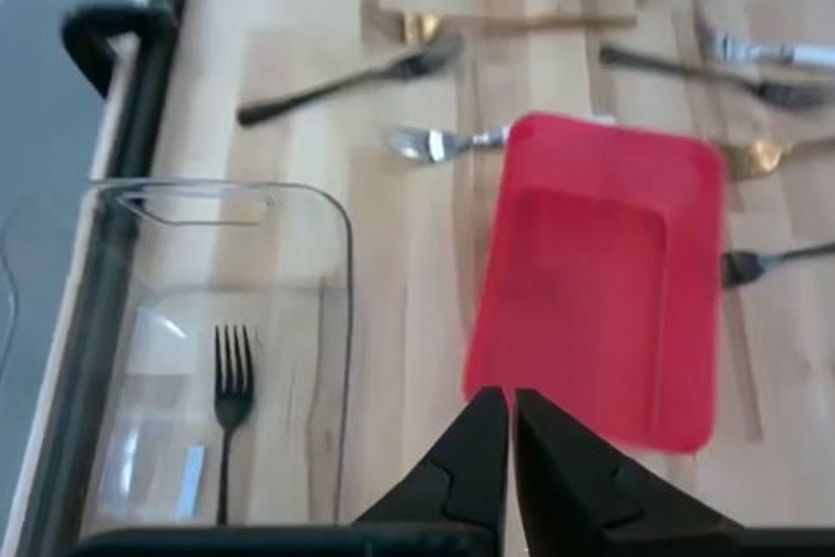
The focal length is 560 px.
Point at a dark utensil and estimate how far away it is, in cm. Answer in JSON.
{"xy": [417, 65], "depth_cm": 42.0}
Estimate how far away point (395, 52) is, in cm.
42.5
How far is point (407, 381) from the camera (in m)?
0.34
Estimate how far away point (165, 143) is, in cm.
39.7
